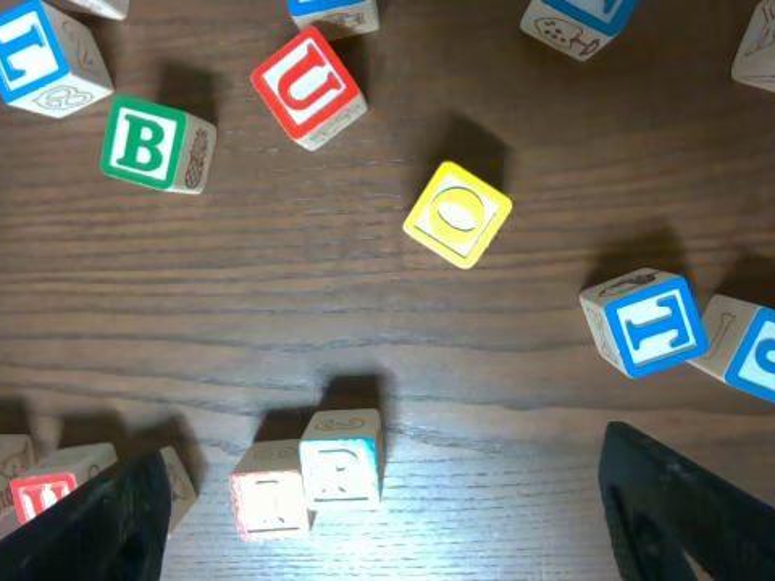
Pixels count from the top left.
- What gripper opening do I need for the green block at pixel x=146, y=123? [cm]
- 2.9 cm
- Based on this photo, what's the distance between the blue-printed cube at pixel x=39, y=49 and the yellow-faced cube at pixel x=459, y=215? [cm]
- 16.7 cm
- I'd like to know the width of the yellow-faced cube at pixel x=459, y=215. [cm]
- 2.9 cm
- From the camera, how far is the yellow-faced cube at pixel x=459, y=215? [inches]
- 7.4 in
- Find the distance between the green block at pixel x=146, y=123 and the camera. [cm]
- 19.4 cm
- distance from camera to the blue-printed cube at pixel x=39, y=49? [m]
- 0.193 m
